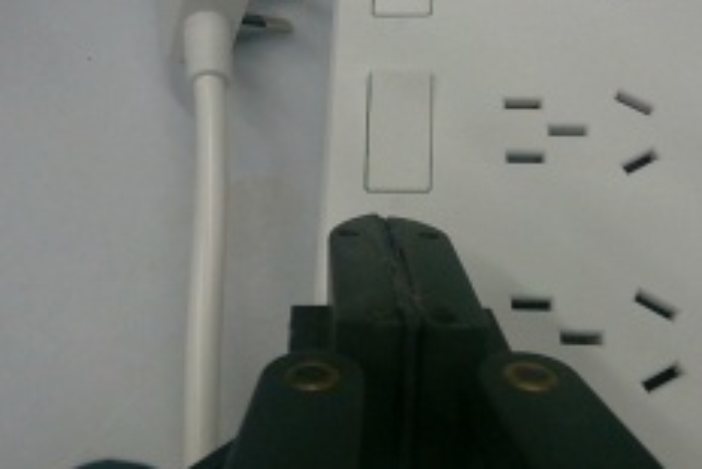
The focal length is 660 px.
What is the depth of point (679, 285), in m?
0.124
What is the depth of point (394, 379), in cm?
7.6
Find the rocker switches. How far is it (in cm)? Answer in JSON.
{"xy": [400, 131], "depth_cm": 13.9}
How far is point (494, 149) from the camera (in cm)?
13.6
